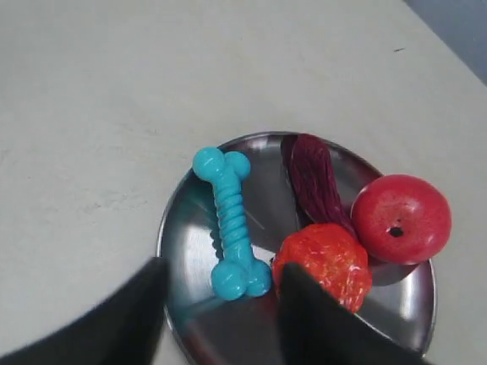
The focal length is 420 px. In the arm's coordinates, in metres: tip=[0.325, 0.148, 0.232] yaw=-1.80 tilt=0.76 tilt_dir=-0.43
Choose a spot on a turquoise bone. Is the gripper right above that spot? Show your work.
Turquoise bone: at (230, 223)
Where the gripper would land: (154, 333)
Error right in the image: about 0.056 m
Error up in the image: about 0.088 m
Image right, in the arm's axes = (cos(yaw), sin(yaw)) = (cos(-1.80), sin(-1.80)) = (-0.227, -0.974)
Image up, in the arm's axes = (-sin(yaw), cos(yaw)) = (0.974, -0.227)
Move = error right * image right + error up * image up = 0.056 * (-0.227, -0.974) + 0.088 * (0.974, -0.227) = (0.073, -0.075) m
New position = tip + move = (0.325, 0.148) + (0.073, -0.075) = (0.398, 0.073) m
Length of the move = sqrt(0.073^2 + (-0.075)^2) = 0.105 m
Lined up (within 0.02 m)? 0.105 >= 0.02, so no
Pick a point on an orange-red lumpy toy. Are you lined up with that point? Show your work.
Orange-red lumpy toy: at (326, 262)
Where the gripper would land: (154, 333)
Error right in the image: about 0.128 m
Error up in the image: about 0.054 m
Image right, in the arm's axes = (cos(yaw), sin(yaw)) = (cos(-1.80), sin(-1.80)) = (-0.227, -0.974)
Image up, in the arm's axes = (-sin(yaw), cos(yaw)) = (0.974, -0.227)
Move = error right * image right + error up * image up = 0.128 * (-0.227, -0.974) + 0.054 * (0.974, -0.227) = (0.024, -0.137) m
New position = tip + move = (0.325, 0.148) + (0.024, -0.137) = (0.349, 0.011) m
Length of the move = sqrt(0.024^2 + (-0.137)^2) = 0.139 m
Lined up (within 0.02 m)? 0.139 >= 0.02, so no
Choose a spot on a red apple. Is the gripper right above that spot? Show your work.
Red apple: at (401, 218)
Where the gripper would land: (154, 333)
Error right in the image: about 0.198 m
Error up in the image: about 0.093 m
Image right, in the arm's axes = (cos(yaw), sin(yaw)) = (cos(-1.80), sin(-1.80)) = (-0.227, -0.974)
Image up, in the arm's axes = (-sin(yaw), cos(yaw)) = (0.974, -0.227)
Move = error right * image right + error up * image up = 0.198 * (-0.227, -0.974) + 0.093 * (0.974, -0.227) = (0.046, -0.214) m
New position = tip + move = (0.325, 0.148) + (0.046, -0.214) = (0.371, -0.066) m
Length of the move = sqrt(0.046^2 + (-0.214)^2) = 0.219 m
Lined up (within 0.02 m)? 0.219 >= 0.02, so no
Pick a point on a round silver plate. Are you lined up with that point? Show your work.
Round silver plate: at (199, 253)
Where the gripper would land: (154, 333)
Error right in the image: about 0.036 m
Error up in the image: about 0.067 m
Image right, in the arm's axes = (cos(yaw), sin(yaw)) = (cos(-1.80), sin(-1.80)) = (-0.227, -0.974)
Image up, in the arm's axes = (-sin(yaw), cos(yaw)) = (0.974, -0.227)
Move = error right * image right + error up * image up = 0.036 * (-0.227, -0.974) + 0.067 * (0.974, -0.227) = (0.057, -0.050) m
New position = tip + move = (0.325, 0.148) + (0.057, -0.050) = (0.382, 0.098) m
Length of the move = sqrt(0.057^2 + (-0.050)^2) = 0.076 m
Lined up (within 0.02 m)? 0.076 >= 0.02, so no
